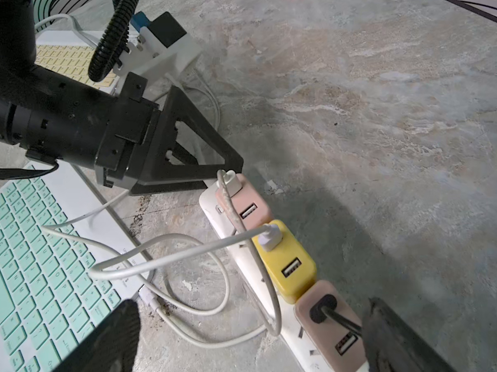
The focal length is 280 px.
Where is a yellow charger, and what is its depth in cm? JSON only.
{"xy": [287, 260], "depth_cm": 16.5}
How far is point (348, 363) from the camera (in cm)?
14.2
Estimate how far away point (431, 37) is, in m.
0.310
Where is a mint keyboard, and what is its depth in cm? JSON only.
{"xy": [49, 305], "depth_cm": 26.6}
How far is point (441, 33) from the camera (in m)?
0.310
